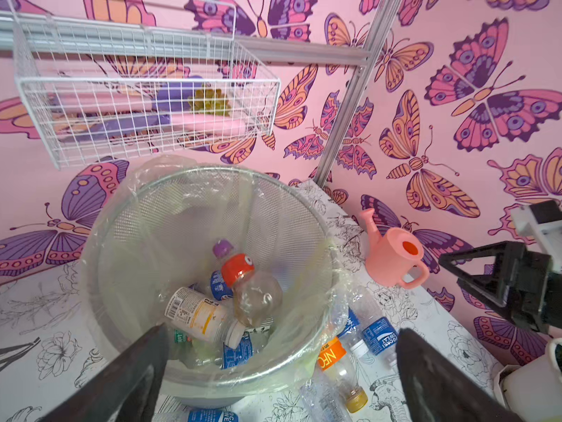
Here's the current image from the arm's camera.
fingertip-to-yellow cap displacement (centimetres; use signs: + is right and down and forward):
+12.5, +37.0, +15.6
